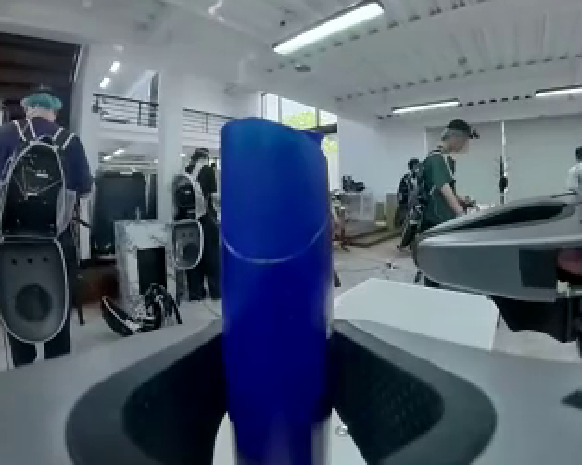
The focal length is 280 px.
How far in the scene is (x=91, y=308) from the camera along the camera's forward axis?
2.409 metres

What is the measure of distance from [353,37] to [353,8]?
1.110 meters

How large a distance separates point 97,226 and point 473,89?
581.8cm

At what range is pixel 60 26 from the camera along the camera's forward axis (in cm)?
172.7

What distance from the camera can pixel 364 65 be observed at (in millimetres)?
3600

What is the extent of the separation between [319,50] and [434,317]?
334.7 cm

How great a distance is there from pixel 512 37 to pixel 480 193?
356.0 cm

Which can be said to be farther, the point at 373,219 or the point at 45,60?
the point at 373,219

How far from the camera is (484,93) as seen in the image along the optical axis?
3857mm

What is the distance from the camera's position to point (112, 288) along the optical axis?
8.736 ft

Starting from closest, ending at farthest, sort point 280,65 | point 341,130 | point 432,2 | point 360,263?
point 432,2 < point 280,65 < point 360,263 < point 341,130

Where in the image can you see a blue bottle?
[275,321]

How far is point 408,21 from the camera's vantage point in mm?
2390

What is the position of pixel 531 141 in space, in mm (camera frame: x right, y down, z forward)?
(4825, -1618, 4443)

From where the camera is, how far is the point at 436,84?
417.1cm

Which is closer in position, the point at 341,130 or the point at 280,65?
the point at 280,65

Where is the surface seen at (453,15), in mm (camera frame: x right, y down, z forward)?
(1727, -2164, 2139)

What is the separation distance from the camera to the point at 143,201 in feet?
9.894
